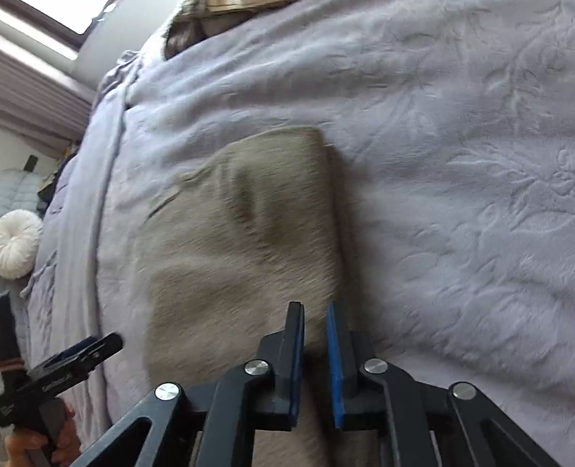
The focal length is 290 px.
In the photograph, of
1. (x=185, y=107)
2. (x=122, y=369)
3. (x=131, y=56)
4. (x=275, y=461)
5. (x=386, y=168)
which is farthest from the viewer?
(x=131, y=56)

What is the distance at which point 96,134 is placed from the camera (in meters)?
0.966

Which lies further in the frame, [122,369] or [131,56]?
[131,56]

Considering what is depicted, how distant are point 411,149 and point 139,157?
0.520m

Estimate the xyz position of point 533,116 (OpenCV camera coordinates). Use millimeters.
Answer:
(162, -81, 131)

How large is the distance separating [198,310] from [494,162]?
0.835 feet

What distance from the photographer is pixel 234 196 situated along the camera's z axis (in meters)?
0.246

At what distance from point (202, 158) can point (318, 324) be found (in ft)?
0.892

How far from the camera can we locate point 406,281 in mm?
171

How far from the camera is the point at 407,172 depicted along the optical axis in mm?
194

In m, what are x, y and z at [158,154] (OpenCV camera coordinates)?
(-0.221, -0.134, 0.449)

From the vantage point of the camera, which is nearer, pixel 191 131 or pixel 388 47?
pixel 388 47

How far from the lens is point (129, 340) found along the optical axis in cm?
35.1

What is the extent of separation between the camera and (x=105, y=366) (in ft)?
1.276

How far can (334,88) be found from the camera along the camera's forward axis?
249mm

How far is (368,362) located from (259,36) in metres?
0.437

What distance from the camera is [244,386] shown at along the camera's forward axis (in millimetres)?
69

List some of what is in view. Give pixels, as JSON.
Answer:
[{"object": "white round cushion", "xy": [13, 244]}]
